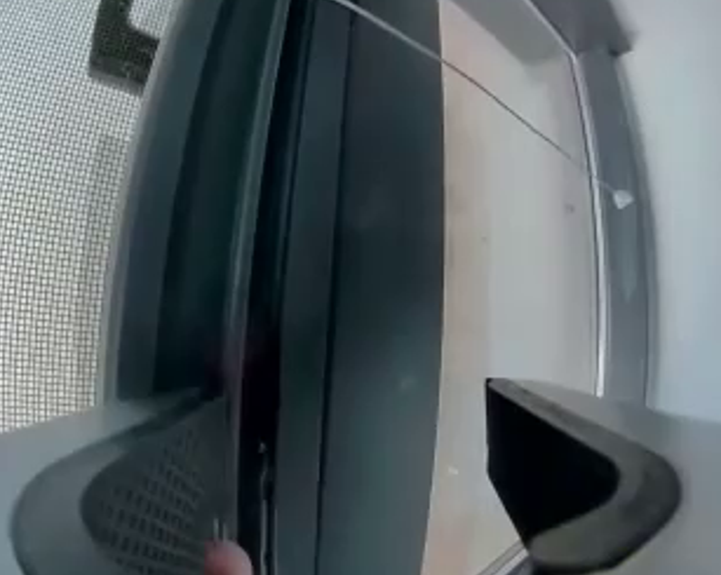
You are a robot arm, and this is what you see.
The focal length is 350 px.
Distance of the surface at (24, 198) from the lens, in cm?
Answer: roughly 11.2 centimetres
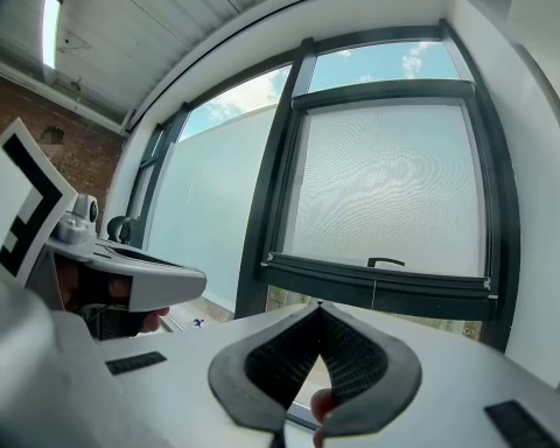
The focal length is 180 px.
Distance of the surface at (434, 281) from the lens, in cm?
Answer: roughly 38.2 centimetres
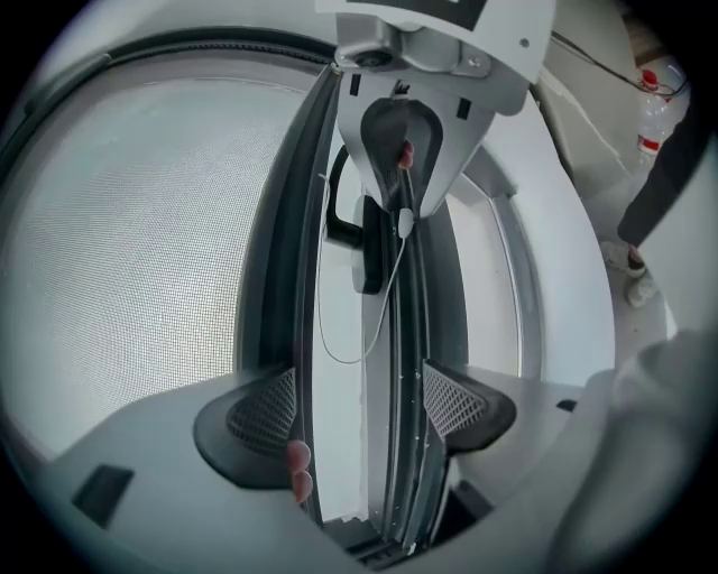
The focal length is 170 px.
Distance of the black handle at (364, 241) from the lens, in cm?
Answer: roughly 17.0 centimetres
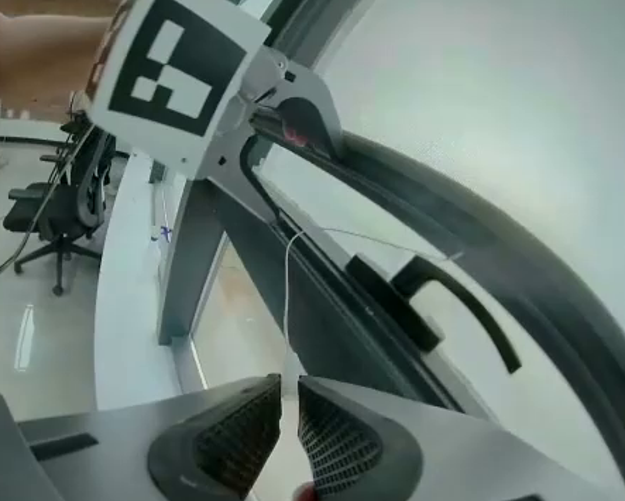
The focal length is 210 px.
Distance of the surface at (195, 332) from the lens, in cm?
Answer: roughly 69.0 centimetres
